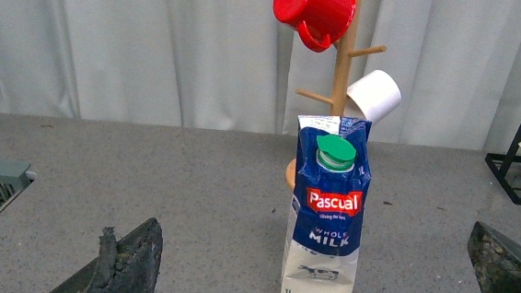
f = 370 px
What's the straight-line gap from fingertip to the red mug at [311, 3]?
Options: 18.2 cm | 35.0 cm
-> 35.0 cm
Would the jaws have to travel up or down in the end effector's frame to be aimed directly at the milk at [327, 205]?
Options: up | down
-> down
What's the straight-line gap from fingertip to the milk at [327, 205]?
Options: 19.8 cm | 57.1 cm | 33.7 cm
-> 19.8 cm
